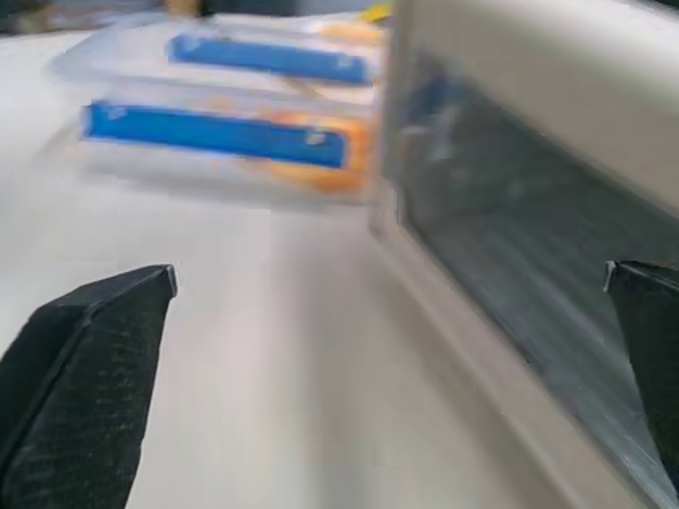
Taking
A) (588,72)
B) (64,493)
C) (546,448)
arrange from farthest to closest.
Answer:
(546,448) > (588,72) > (64,493)

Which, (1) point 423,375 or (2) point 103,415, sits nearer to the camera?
(2) point 103,415

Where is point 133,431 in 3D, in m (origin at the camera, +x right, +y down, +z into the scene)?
(-0.027, 0.023, 0.085)

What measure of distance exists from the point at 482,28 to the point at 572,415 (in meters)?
0.127

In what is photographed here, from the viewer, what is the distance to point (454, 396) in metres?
0.255

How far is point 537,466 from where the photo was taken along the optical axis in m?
0.227

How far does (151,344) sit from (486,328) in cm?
18.2

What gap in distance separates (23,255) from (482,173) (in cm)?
23.9

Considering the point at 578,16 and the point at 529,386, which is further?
the point at 529,386

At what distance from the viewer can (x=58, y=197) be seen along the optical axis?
38.3cm

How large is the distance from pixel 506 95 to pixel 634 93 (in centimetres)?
4.3

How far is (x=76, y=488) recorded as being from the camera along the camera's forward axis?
2.73 inches

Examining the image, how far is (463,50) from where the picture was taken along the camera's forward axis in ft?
0.583

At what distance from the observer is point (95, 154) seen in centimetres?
43.0

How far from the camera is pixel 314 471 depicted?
228 millimetres

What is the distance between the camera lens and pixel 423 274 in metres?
0.283

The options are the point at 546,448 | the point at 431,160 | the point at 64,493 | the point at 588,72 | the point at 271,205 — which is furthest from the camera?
the point at 271,205

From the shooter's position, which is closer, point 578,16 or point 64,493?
point 64,493

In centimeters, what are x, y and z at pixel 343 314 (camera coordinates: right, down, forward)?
(0.2, 2.8, 29.8)

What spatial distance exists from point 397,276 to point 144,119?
169 millimetres

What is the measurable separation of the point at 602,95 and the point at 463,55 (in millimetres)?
53

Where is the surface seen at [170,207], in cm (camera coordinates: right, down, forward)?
(-9.9, -2.8, 37.6)

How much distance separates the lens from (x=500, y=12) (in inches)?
6.27
